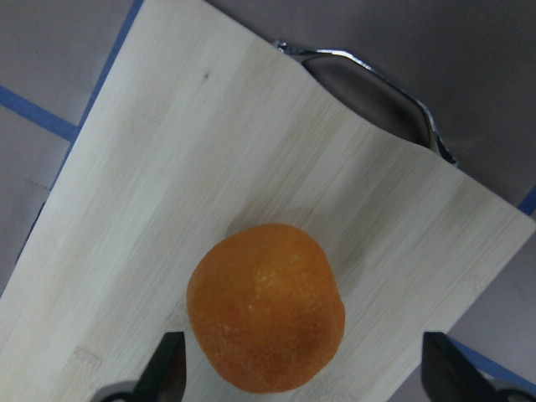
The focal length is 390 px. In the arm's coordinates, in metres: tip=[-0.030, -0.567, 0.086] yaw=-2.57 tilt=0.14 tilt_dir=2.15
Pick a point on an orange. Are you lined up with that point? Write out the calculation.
Orange: at (266, 308)
Where the gripper would land: (300, 341)
Offset right in the picture ≈ -0.014 m
Offset up in the picture ≈ 0.015 m
Picture right, in the arm's axes = (cos(yaw), sin(yaw)) = (cos(-2.57), sin(-2.57)) = (-0.841, -0.541)
Picture up, in the arm's axes = (-sin(yaw), cos(yaw)) = (0.541, -0.841)
Move = offset right × picture right + offset up × picture up = -0.014 × (-0.841, -0.541) + 0.015 × (0.541, -0.841) = (0.020, -0.005) m
Target = tip + move = (-0.030, -0.567) + (0.020, -0.005) = (-0.010, -0.572) m
Length of the move = √(0.020² + (-0.005)²) = 0.021 m
Lined up (within 0.02 m)? 0.021 ≥ 0.02, so no
